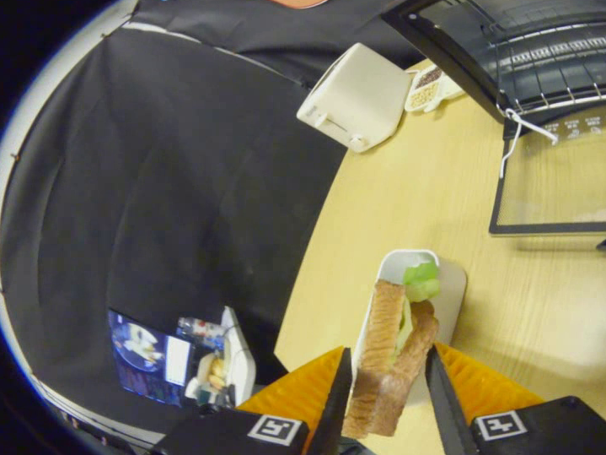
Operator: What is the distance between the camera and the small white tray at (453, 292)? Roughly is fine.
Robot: 8 in.
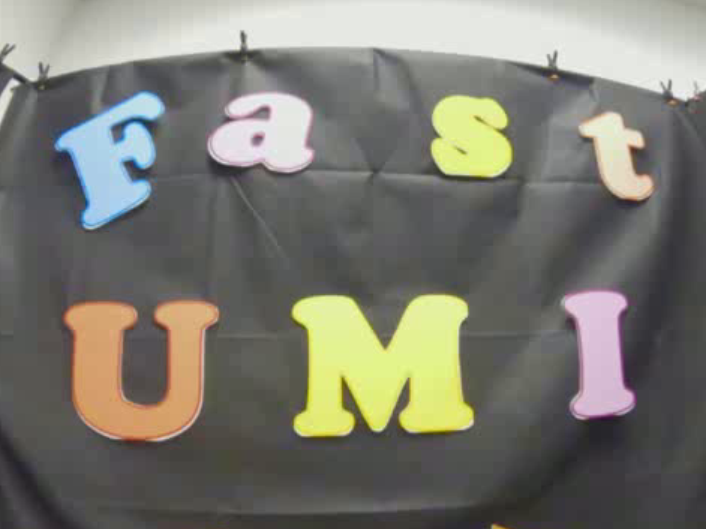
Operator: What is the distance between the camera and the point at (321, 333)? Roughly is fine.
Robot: 35 in.
